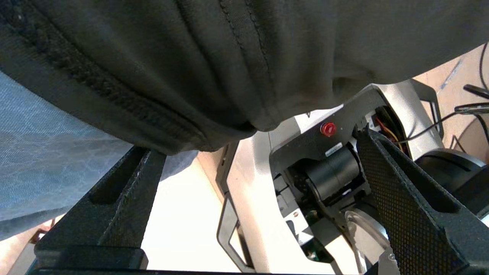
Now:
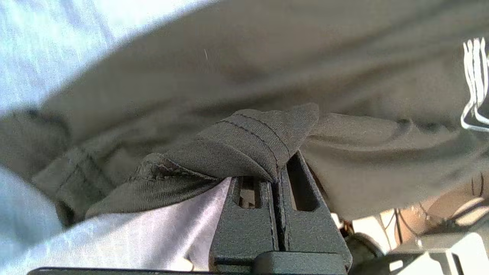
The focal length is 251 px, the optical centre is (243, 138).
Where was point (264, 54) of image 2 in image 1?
out of view
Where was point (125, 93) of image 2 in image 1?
out of view
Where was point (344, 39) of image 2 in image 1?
out of view
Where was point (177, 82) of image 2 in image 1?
out of view
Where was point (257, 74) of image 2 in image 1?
out of view
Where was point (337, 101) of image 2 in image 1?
out of view
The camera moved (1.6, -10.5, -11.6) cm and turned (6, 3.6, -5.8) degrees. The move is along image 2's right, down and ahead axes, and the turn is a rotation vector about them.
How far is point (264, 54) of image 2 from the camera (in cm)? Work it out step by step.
Same point in image 1: out of view, so can't triangulate
Estimated depth ≈ 16.3 cm
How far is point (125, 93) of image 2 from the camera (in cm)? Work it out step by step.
Same point in image 1: out of view, so can't triangulate
Estimated depth ≈ 14.4 cm
